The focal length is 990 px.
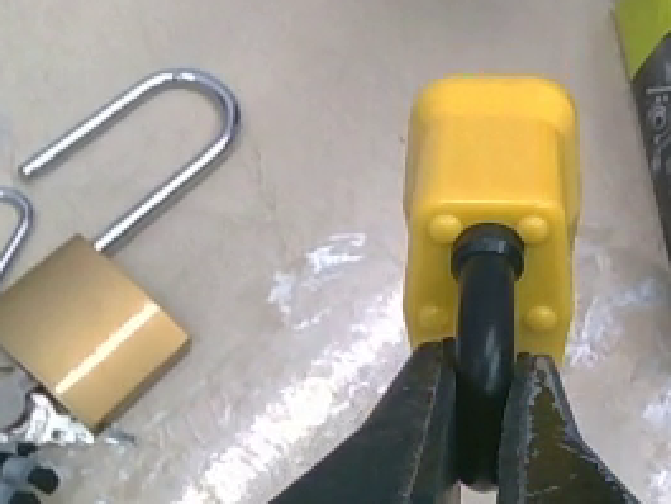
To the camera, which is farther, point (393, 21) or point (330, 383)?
point (393, 21)

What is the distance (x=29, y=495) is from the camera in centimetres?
33.4

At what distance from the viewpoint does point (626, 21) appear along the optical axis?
1.435 ft

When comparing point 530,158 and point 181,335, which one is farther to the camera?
point 181,335

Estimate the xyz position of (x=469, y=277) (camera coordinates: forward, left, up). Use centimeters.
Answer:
(13.6, -1.9, -0.3)

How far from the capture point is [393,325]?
15.40 inches

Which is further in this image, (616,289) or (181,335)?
(616,289)

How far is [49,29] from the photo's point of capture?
1.371 feet

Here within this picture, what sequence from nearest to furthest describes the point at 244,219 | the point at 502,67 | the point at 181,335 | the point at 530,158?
the point at 530,158, the point at 181,335, the point at 244,219, the point at 502,67

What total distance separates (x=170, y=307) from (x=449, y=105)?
245mm

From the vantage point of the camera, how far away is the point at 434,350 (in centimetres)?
14.1

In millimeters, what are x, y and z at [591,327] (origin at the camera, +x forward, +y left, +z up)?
(399, -105, -32)

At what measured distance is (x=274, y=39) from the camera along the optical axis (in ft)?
1.402

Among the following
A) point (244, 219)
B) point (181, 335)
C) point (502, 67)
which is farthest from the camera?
point (502, 67)

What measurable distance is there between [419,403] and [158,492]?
26.3 cm

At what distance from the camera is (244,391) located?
1.238 feet

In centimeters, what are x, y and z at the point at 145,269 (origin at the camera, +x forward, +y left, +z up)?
(39.0, 6.8, -0.6)

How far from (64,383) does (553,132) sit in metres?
0.248

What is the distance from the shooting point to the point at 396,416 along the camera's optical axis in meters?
0.114

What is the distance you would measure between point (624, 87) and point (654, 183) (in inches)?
2.04

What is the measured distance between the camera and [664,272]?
41.1 centimetres

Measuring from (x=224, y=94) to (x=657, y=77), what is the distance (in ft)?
0.594

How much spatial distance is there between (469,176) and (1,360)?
269 mm
